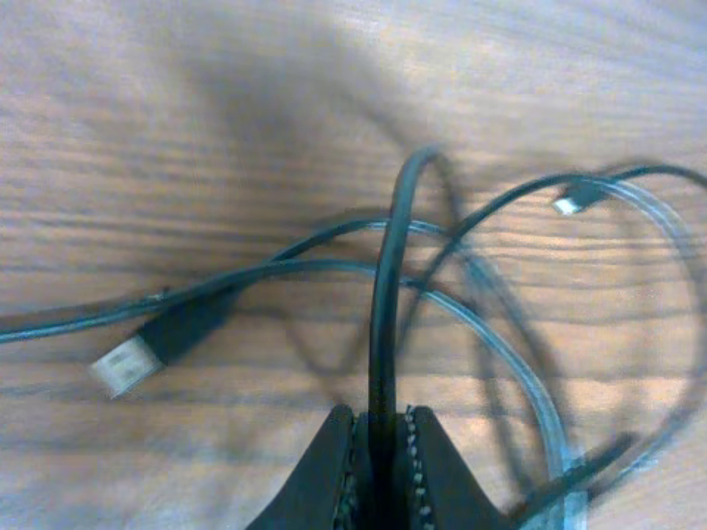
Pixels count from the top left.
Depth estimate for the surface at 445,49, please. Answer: 8.7 inches
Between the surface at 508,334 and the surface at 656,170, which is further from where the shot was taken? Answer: the surface at 656,170
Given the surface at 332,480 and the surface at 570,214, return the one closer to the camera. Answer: the surface at 332,480
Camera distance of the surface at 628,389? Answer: 8.4 inches
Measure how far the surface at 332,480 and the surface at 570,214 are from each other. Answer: 7.8 inches
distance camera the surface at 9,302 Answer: 5.7 inches
